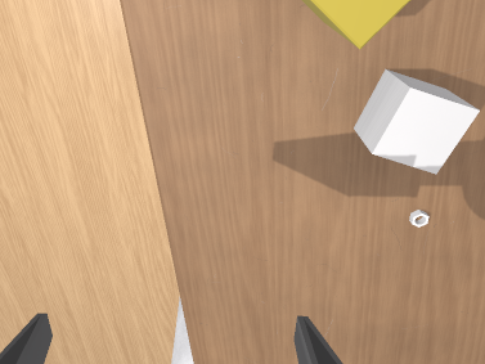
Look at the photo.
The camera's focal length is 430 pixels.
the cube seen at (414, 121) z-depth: 22cm
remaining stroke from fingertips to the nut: 15cm
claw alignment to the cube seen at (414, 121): Right 12cm; up 3cm
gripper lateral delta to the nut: Right 16cm
